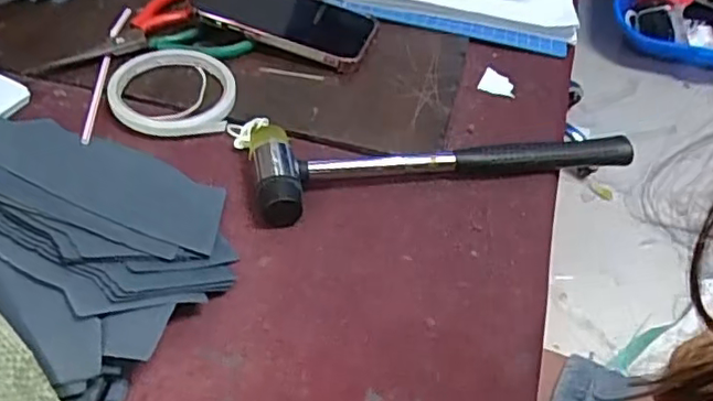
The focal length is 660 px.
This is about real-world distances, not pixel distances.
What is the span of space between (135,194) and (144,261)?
5.5 cm

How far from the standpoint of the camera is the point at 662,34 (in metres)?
1.806

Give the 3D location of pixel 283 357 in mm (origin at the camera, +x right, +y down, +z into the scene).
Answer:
(-39, 84, 351)

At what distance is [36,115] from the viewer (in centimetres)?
46.6

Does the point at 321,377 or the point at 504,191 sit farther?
the point at 504,191

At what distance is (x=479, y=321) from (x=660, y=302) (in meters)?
1.080

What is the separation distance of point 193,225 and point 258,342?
0.084 metres

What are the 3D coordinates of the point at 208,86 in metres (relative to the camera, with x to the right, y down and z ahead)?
(-0.113, -0.087, 0.496)

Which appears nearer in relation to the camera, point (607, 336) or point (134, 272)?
point (134, 272)

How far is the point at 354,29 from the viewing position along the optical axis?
0.623 metres

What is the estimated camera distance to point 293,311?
37.4 centimetres

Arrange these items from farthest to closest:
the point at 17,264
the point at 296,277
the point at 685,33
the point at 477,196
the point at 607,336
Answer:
1. the point at 685,33
2. the point at 607,336
3. the point at 477,196
4. the point at 296,277
5. the point at 17,264

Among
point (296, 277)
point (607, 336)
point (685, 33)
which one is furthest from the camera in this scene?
point (685, 33)

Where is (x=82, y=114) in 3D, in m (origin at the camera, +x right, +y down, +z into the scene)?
(-0.201, -0.064, 0.476)

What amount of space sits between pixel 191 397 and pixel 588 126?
150.2 cm

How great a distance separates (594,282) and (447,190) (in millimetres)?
955

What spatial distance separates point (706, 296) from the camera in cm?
127.9

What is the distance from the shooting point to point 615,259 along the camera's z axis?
1.338 meters

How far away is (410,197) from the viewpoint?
443 mm

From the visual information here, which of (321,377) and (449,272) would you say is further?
(449,272)

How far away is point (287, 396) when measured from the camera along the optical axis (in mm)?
337

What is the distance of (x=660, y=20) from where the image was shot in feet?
5.999

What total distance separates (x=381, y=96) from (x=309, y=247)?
158 millimetres
